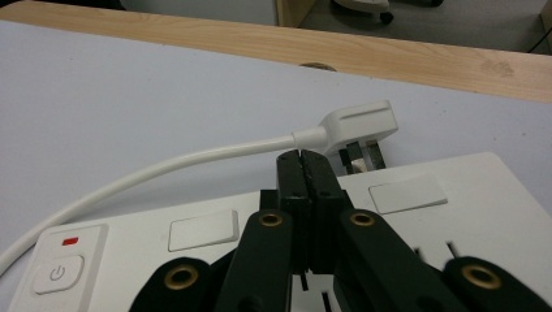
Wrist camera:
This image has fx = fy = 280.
Estimate, in the real 3D scene, the distance from the white power strip @ (475, 211) to the power button @ (57, 274). A rough figure will do. Write numbers in words.
Answer: Seventeen centimetres
Please work out how wide the power button @ (57, 274) is. A rough figure will do. Write numbers in words.
Answer: Two centimetres
